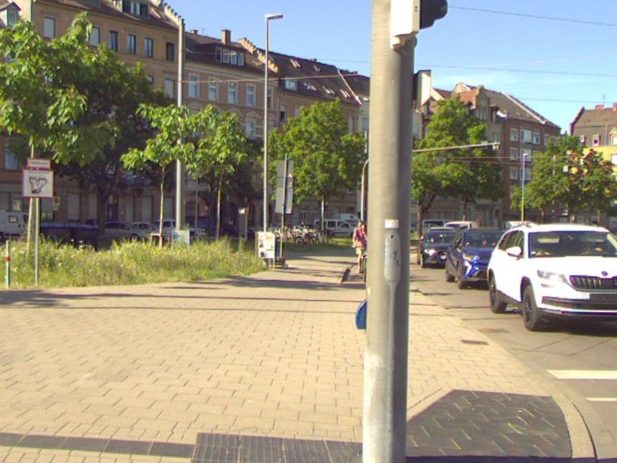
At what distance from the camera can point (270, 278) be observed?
816 inches

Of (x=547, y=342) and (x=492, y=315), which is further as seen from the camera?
(x=492, y=315)

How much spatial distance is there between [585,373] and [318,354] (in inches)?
113

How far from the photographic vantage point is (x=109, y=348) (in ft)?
28.3

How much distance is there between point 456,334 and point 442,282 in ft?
39.9

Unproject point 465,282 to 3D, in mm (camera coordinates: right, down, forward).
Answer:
(4075, 1328, 22304)

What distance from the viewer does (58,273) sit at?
1738 centimetres

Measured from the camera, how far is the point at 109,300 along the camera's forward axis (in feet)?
44.0

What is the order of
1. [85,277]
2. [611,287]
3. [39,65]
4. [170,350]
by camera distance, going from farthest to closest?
[39,65], [85,277], [611,287], [170,350]

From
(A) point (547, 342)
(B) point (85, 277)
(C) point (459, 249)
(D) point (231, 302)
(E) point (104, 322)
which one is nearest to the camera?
(E) point (104, 322)

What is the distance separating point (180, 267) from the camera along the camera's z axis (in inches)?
905

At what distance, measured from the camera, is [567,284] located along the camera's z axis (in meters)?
12.6

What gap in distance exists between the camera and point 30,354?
8075 millimetres

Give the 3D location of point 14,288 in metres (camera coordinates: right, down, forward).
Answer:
(-5.76, 1.09, 14.89)

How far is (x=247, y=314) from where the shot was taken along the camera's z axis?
1247 centimetres

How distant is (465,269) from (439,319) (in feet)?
29.0

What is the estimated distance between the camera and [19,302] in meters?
12.5

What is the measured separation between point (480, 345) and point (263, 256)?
54.1ft

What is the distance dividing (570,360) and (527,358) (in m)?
0.56

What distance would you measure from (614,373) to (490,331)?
2.99 m

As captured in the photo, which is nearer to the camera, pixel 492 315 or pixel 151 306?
pixel 151 306

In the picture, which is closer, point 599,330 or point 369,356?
point 369,356

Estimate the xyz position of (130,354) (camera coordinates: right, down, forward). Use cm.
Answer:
(-193, 128, 839)
